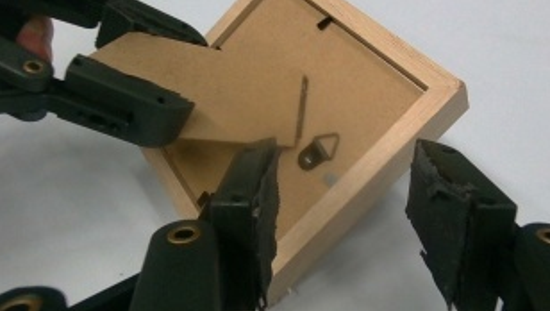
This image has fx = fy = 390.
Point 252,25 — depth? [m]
0.193 metres
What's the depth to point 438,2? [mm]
294 millimetres
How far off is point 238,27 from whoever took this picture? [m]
0.198 metres
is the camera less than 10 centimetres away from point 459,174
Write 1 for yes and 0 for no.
1
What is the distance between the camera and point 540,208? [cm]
17.9 centimetres
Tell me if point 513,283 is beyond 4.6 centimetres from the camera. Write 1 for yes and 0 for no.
1
